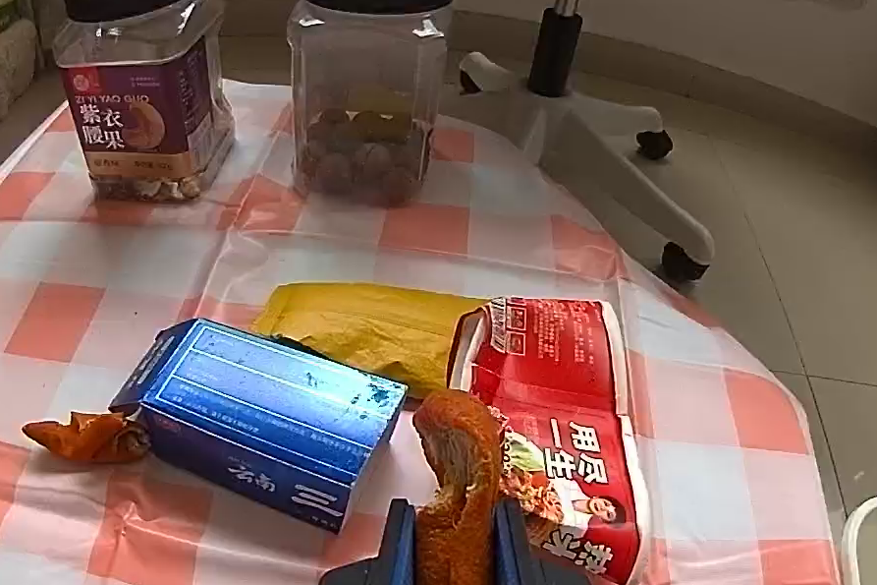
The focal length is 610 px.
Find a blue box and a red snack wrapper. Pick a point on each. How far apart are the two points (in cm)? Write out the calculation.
Blue box: pixel (271, 419), depth ≈ 25.1 cm
Red snack wrapper: pixel (568, 430), depth ≈ 27.1 cm
Offset across the image ≈ 13.0 cm
Depth offset = 27.1 - 25.1 = 2.0 cm
Distance = √(offset across the image² + depth offset²) = √(13.0² + 2.0²) = 13.2 cm
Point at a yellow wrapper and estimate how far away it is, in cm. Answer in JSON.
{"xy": [370, 320], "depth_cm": 31.2}
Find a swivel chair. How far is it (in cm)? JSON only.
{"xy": [568, 46], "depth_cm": 67.0}
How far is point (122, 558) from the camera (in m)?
0.239
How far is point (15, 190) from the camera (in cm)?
37.3
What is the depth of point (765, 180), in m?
1.016
